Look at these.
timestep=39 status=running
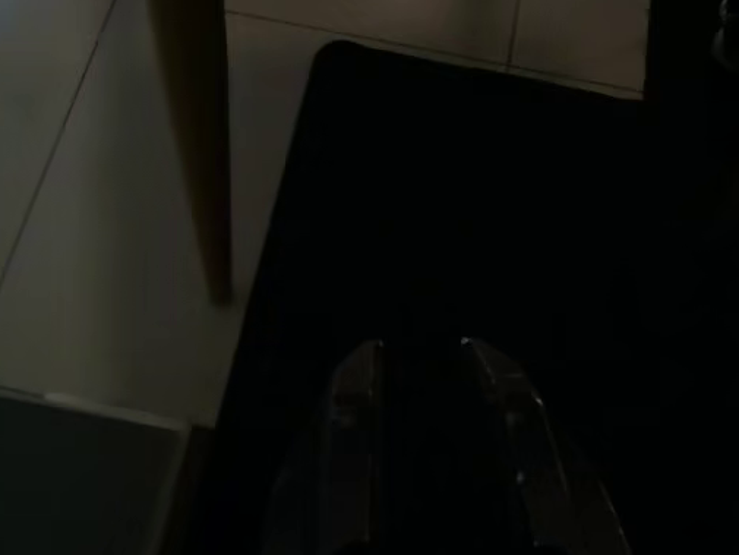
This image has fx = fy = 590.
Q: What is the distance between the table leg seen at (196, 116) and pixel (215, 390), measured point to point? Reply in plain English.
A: The estimated distance from pixel (215, 390) to the table leg seen at (196, 116) is 13.7 inches.
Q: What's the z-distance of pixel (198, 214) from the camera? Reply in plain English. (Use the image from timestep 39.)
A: Along the camera's viewing axis, pixel (198, 214) is 24.5 inches out.
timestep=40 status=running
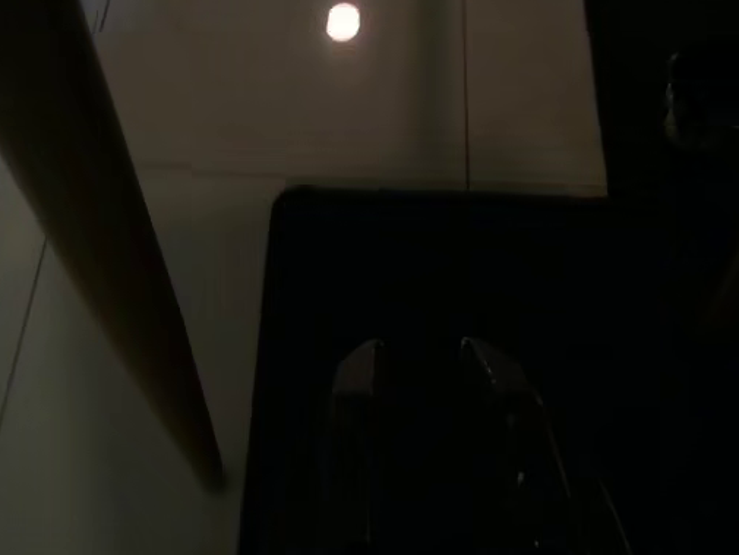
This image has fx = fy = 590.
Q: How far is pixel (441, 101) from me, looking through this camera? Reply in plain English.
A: The depth at pixel (441, 101) is 36.8 inches.
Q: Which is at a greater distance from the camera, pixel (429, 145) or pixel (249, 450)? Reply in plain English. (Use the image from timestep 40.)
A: Measured from the camera, the farther of pixel (429, 145) and pixel (249, 450) is pixel (429, 145).
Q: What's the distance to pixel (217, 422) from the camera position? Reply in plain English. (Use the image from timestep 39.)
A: Pixel (217, 422) has a depth from the camera of 27.3 inches.
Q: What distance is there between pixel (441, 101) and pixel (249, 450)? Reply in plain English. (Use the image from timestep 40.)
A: Pixel (441, 101) and pixel (249, 450) are 23.4 inches apart.
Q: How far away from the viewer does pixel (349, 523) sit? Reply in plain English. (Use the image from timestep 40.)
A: Looking through the camera, pixel (349, 523) is about 2.7 inches away.
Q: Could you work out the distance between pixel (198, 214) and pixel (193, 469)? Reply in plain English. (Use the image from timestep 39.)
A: Pixel (198, 214) and pixel (193, 469) sit about 10.9 inches from each other.
